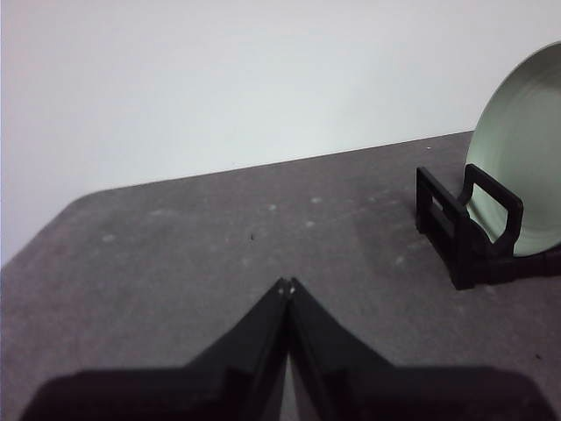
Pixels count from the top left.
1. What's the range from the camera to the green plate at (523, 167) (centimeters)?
Approx. 40.1 cm.
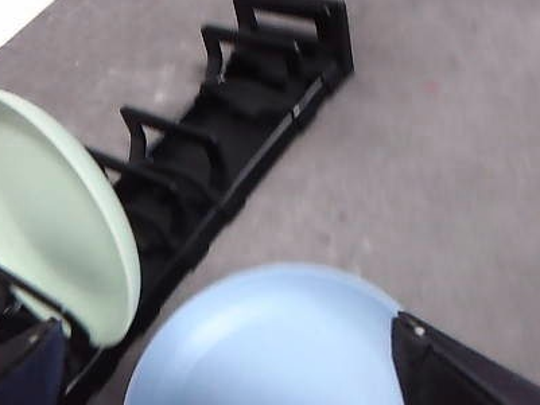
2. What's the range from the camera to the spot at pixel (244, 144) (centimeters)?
Approx. 53.3 cm.
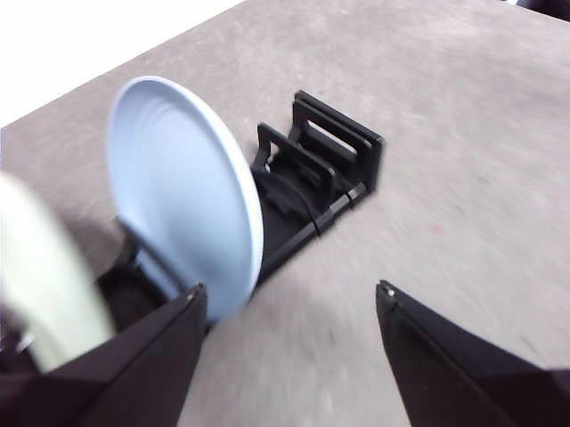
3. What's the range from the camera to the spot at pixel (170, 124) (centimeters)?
Approx. 31.9 cm.
